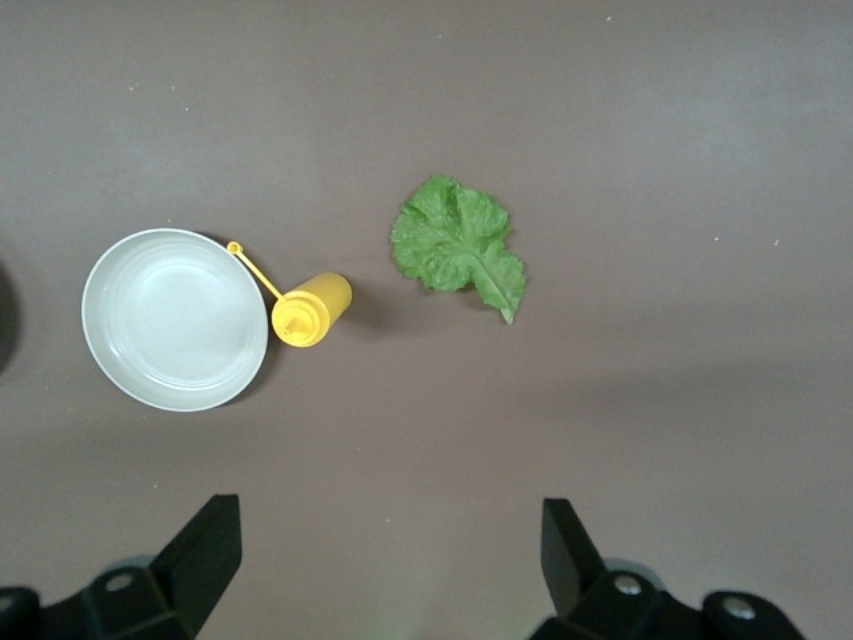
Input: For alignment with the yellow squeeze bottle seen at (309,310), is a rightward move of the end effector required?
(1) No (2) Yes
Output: 1
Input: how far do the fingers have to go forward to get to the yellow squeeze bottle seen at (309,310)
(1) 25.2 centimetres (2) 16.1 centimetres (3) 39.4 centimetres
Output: 1
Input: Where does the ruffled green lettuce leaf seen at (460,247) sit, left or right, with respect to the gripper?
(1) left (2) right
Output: 2
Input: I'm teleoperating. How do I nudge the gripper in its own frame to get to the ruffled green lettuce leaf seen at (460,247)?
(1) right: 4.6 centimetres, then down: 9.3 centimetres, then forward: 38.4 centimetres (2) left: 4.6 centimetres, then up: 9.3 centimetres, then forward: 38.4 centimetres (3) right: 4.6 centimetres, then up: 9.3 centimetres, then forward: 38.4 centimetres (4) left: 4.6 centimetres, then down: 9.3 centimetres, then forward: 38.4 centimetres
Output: 3
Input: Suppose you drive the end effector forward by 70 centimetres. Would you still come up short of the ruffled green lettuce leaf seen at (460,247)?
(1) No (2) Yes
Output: 1
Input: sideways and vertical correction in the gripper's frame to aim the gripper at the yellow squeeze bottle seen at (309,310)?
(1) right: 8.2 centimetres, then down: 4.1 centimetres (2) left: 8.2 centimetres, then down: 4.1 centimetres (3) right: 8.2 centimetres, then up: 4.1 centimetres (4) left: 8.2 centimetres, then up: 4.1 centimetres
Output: 4
